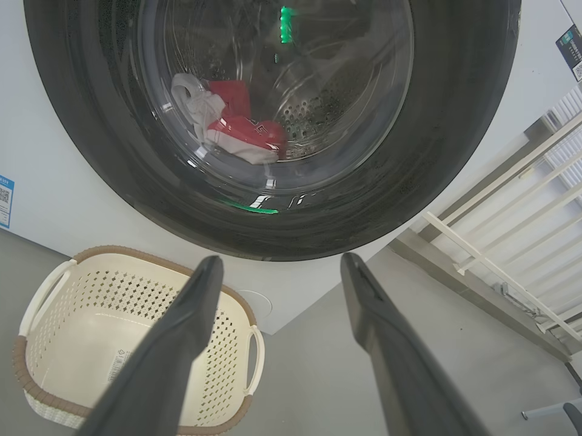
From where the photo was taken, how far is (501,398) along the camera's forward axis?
3.905 ft

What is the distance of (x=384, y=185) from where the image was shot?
384 mm

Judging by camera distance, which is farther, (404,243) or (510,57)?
(404,243)

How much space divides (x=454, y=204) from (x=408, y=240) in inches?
12.81

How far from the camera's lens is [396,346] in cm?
6.6

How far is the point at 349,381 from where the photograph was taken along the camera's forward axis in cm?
75.5

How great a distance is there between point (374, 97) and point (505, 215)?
63.34 inches

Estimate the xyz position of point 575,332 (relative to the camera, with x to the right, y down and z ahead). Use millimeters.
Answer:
(2127, 854, 2054)

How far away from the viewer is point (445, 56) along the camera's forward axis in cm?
30.7

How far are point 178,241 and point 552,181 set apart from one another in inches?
70.63

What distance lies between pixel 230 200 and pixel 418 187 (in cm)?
24.8

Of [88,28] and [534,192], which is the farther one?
[534,192]

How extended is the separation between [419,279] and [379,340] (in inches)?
63.68

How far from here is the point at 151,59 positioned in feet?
1.173

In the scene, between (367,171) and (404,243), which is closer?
(367,171)

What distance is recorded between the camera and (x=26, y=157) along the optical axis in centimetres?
39.8

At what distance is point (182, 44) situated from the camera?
41.4cm

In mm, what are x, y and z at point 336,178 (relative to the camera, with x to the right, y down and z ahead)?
(65, -55, 416)

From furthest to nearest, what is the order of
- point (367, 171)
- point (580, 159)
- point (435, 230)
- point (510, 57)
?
1. point (435, 230)
2. point (580, 159)
3. point (367, 171)
4. point (510, 57)

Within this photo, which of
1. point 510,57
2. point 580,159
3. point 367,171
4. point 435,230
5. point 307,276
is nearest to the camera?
point 510,57

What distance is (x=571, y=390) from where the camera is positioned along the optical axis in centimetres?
181.0

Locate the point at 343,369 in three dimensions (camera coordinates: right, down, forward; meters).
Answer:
(0.143, 0.411, 0.773)

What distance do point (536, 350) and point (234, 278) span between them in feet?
7.757
